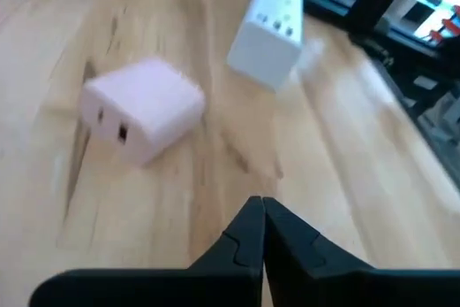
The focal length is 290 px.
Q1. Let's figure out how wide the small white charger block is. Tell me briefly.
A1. Maybe 5.9 centimetres.

